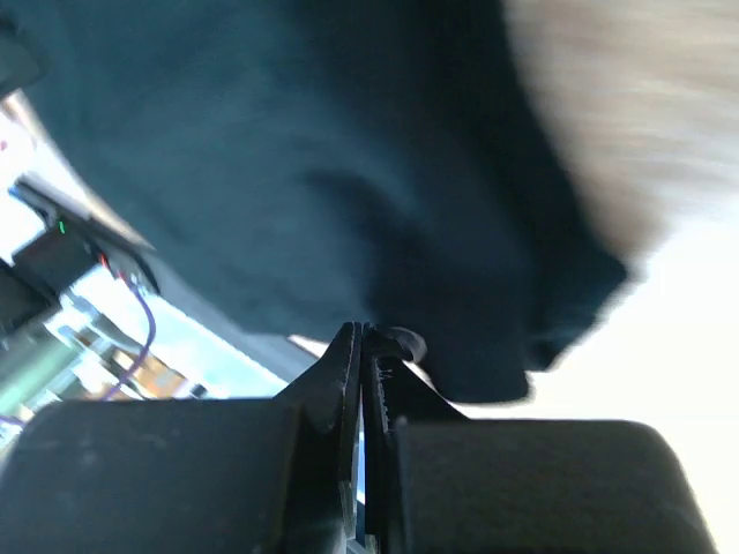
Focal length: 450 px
Would you say the point at (122,233) lies more than 20cm from where the camera is? Reply YES or NO.

YES

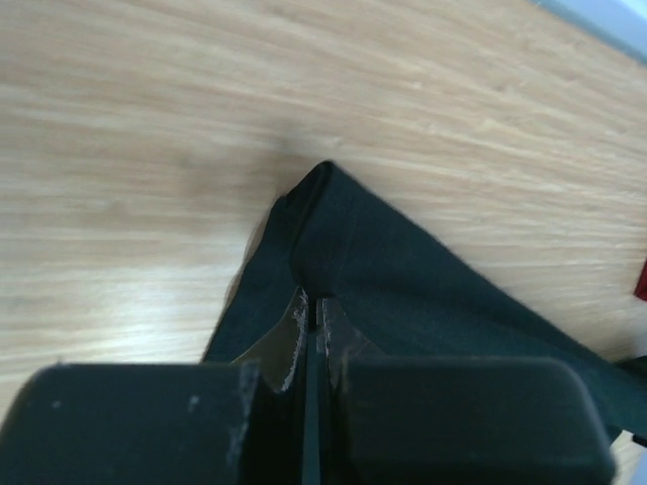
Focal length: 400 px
Would you say the point at (13,243) lies more than 24cm from where the camera is? Reply YES or NO.

NO

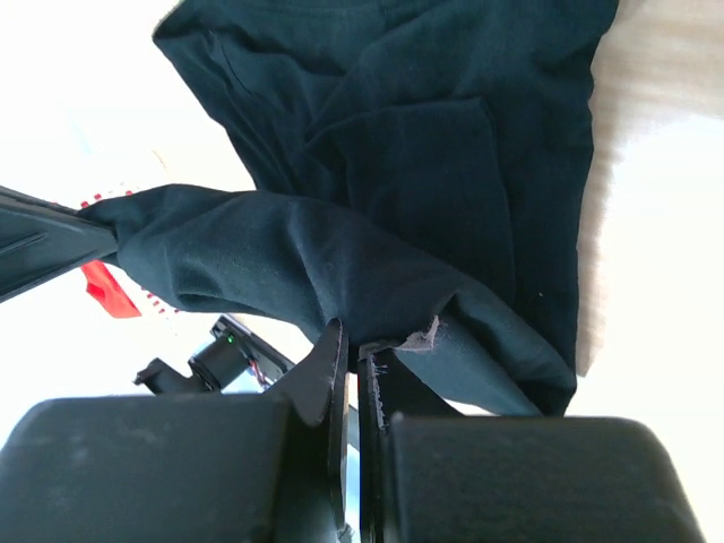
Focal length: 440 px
Would you say the point at (46,153) lies more than 30cm from where the camera is? Reply YES or NO.

YES

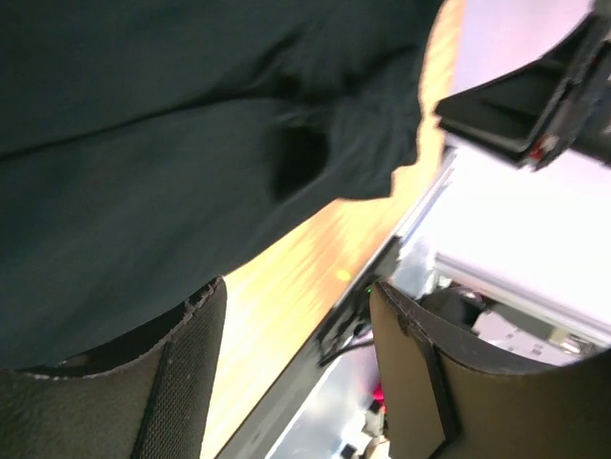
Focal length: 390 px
Would you say the point at (342,213) lies more than 100cm from where the camera is? Reply YES or NO.

NO

